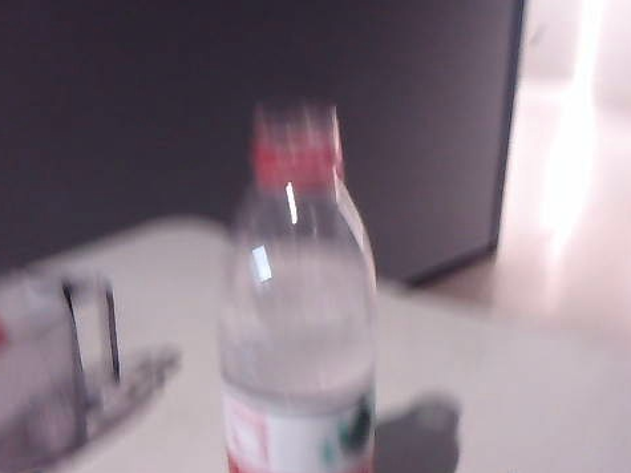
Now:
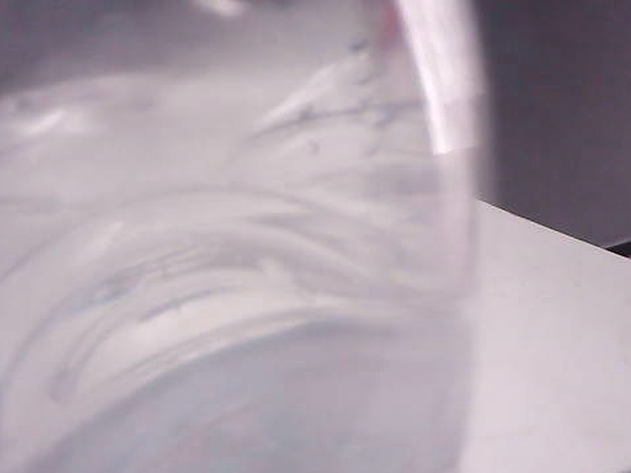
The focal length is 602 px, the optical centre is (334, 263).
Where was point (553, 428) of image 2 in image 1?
[380, 390]
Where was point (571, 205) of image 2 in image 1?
hidden
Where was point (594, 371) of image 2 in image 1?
[397, 358]
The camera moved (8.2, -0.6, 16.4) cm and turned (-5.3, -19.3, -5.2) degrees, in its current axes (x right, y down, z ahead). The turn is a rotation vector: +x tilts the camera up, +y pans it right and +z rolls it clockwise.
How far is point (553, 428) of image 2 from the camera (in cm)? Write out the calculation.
Match in image 1: (380, 390)
Lens distortion: small
Without the rotation = (380, 390) rotated by (5.3, 19.3, 5.2) degrees = (585, 354)
Shift in y = 354 - 428 = -74 px
Pixels from centre = 354 - 263 = 91 px
Depth = (focal length * move down - pixels from centre * move ahead) / shift = (602 * (-0.6) - 91 * 16.4) / (-74) = (-361.2 - 1492.4) / (-74) = -1853.6 / (-74) = 25.0 cm
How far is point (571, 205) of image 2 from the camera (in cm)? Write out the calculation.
Match in image 1: hidden, so can't triangulate
Estimated depth ≈ 166.7 cm
